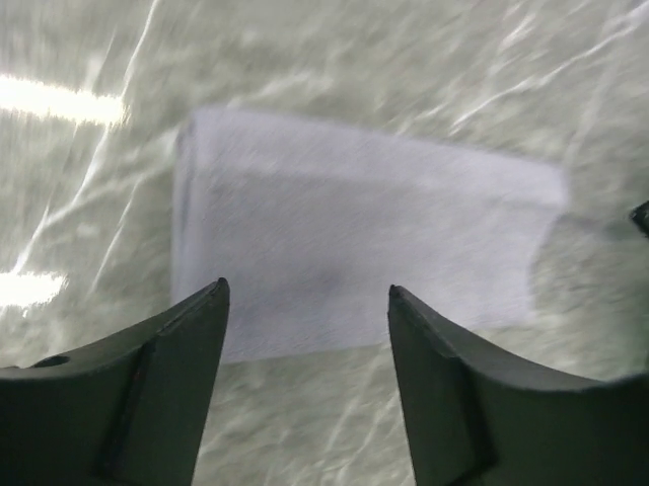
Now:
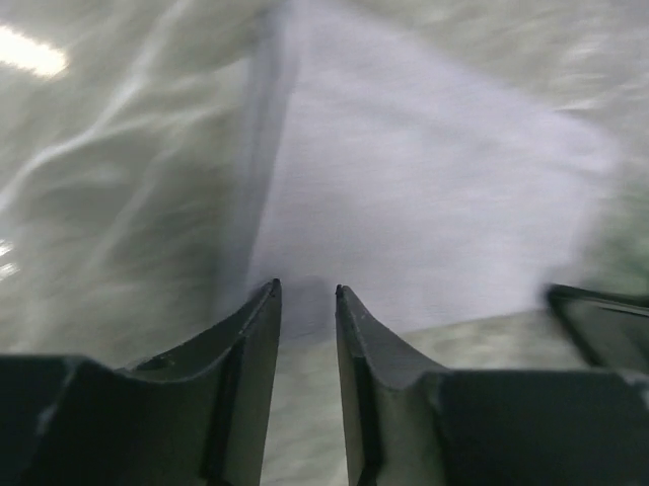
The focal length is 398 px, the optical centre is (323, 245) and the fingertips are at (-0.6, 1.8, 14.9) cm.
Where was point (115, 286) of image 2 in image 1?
[108, 304]
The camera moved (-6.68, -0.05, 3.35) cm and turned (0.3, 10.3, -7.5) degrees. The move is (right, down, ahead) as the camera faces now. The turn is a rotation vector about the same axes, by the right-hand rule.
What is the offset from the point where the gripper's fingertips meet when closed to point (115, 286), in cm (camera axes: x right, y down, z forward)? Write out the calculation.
In image 1: (108, 304)
Lens distortion: small
Without the rotation = (108, 304) rotated by (-0.3, -10.3, 7.5) degrees = (-3, 277)
Parallax in x = -3 − 115 = -118 px
Pixels from centre = -3 − 323 = -326 px
Depth = (focal length × move right − pixels from centre × move ahead) / parallax = (398 × (-6.68) − (-326) × 3.35) / (-118) = (-2658.64 − (-1092.1)) / (-118) = -1566.54 / (-118) = 13.3 cm
Right of the camera = (x − centre x) × depth / focal length = (115 − 323) × 13.3 / 398 = -7.0 cm
Down from the camera = (y − centre y) × depth / focal length = (286 − 245) × 13.3 / 398 = 1.4 cm
From the fingertips = (right, down, depth) − fingertips = (-7.0, 1.4, 13.3) − (-0.6, 1.8, 14.9) = (-6.4, -0.4, -1.6) cm
Between the fingers? no
